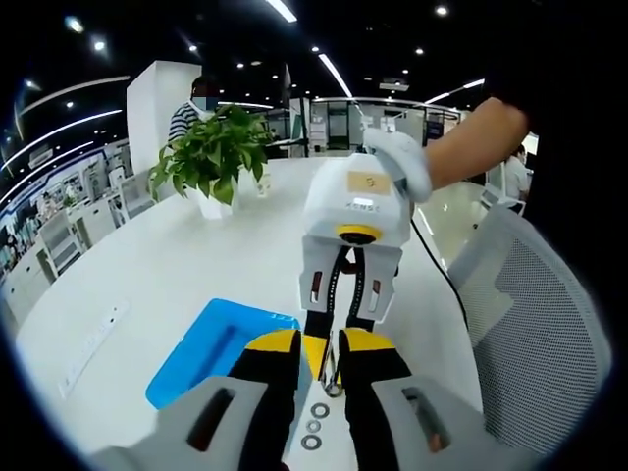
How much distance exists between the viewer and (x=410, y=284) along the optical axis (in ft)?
1.06

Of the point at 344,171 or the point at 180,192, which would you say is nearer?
the point at 344,171

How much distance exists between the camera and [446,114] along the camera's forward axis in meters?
4.47

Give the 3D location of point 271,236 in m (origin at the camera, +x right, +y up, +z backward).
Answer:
(-0.113, -0.001, -0.487)

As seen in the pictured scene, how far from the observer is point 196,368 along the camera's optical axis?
0.18 meters

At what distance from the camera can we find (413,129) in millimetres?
5024

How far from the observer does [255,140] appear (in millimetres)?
510

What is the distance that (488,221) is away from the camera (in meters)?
0.27

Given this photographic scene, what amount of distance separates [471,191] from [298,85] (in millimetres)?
5004

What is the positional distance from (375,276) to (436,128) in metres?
6.51

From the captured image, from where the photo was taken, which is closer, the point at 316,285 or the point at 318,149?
the point at 316,285

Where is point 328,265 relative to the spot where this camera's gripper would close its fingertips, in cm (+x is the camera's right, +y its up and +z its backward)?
(0.5, 3.4, -5.6)

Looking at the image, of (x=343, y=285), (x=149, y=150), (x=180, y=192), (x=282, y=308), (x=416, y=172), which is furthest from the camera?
(x=149, y=150)

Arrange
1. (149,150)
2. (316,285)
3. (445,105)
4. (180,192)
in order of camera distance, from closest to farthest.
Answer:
(316,285) → (180,192) → (149,150) → (445,105)

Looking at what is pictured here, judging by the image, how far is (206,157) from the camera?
452 mm

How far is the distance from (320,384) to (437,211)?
3.07m

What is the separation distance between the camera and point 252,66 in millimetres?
3102

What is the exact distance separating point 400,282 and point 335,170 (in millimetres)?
274

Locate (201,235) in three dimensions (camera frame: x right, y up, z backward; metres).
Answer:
(-0.322, 0.004, -0.509)

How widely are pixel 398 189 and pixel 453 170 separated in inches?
5.72

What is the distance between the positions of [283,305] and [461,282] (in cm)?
32.2

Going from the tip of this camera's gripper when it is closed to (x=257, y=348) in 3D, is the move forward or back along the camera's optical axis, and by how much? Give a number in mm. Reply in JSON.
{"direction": "back", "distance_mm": 34}

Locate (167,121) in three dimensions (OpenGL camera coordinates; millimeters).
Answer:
(-2215, 1688, -2077)

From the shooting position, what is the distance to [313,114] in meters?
5.59

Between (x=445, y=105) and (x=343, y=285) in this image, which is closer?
(x=343, y=285)

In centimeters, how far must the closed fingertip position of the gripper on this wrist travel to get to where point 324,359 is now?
6.0

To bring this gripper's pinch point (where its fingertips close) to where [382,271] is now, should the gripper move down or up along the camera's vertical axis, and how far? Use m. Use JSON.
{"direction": "up", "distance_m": 0.030}
